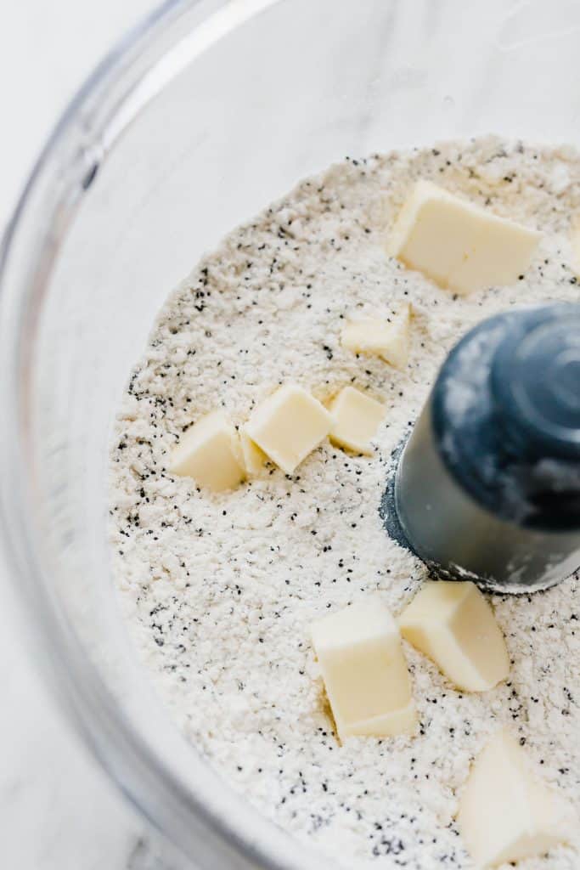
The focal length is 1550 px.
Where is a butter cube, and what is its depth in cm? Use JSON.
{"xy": [458, 242], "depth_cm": 31.2}
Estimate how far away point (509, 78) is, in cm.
33.2
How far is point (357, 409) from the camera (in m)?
0.305
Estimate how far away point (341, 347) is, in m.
0.310
